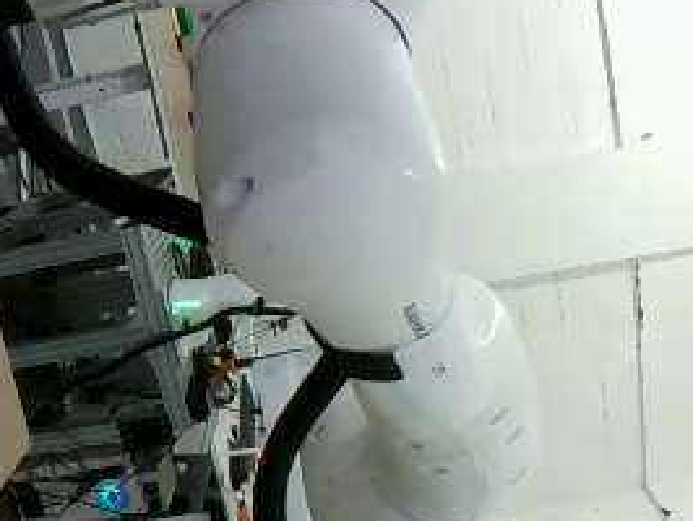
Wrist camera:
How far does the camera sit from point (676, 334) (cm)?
366.6
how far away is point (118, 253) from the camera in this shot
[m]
2.203
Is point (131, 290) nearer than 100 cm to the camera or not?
No
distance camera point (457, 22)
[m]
3.471
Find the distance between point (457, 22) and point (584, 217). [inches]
34.6
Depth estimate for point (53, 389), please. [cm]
228.7
